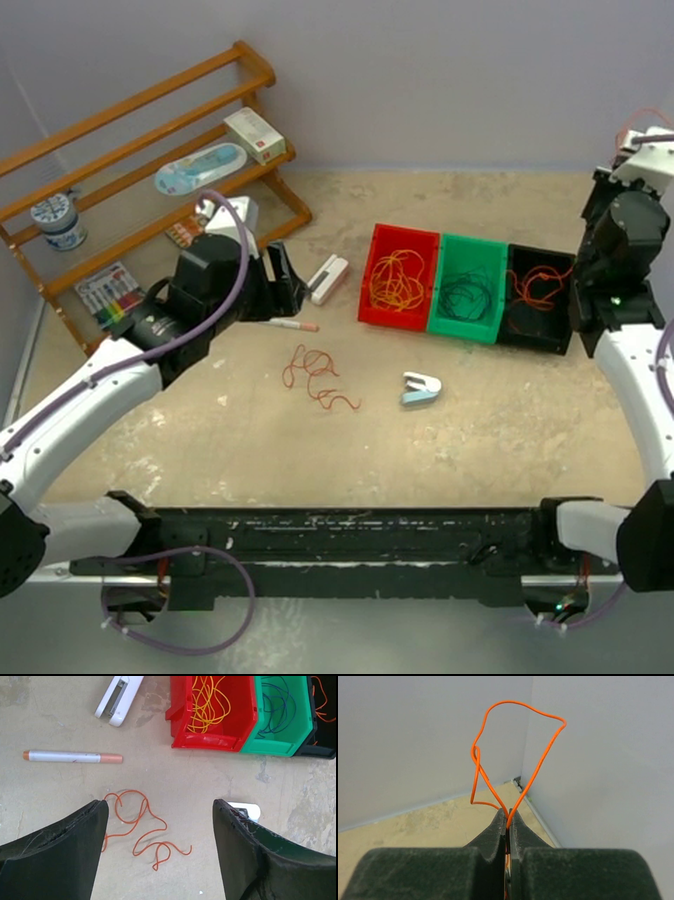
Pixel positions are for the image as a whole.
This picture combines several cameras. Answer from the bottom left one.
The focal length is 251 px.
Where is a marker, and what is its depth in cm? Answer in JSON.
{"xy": [72, 757], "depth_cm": 32.6}
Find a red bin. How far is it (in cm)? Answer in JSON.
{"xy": [178, 691], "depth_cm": 36.9}
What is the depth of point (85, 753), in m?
0.334
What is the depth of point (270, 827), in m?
0.455
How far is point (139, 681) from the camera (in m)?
0.362
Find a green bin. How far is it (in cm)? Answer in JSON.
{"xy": [270, 745], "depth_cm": 42.4}
